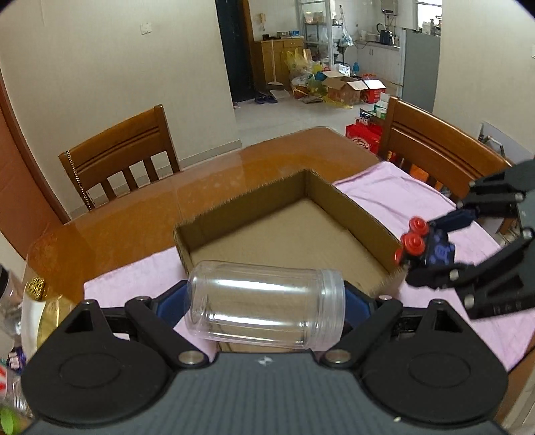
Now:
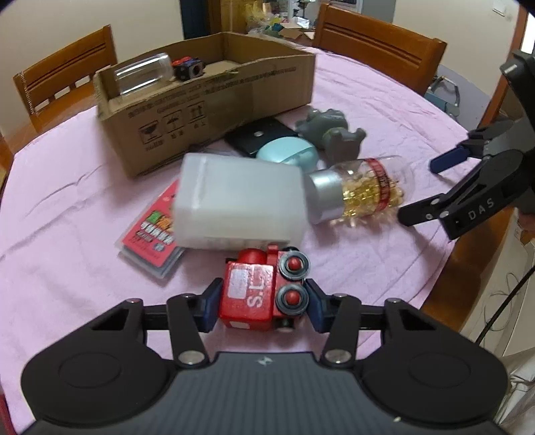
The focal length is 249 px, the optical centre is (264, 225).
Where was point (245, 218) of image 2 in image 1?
out of view
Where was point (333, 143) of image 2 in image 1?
hidden
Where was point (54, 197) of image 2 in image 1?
hidden
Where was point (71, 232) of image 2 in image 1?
hidden
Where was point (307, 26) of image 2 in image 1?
[348, 74]
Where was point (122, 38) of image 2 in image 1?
[168, 93]
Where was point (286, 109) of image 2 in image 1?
hidden
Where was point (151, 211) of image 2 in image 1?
hidden
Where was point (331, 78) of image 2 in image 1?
hidden
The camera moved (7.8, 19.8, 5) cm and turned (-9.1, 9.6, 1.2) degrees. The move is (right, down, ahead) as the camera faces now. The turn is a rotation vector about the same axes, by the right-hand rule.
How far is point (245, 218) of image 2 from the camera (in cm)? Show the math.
Same point in image 1: out of view, so can't triangulate
Estimated depth ≈ 14.8 cm
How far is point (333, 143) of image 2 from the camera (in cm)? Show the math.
Same point in image 1: hidden, so can't triangulate
Estimated depth ≈ 21.1 cm
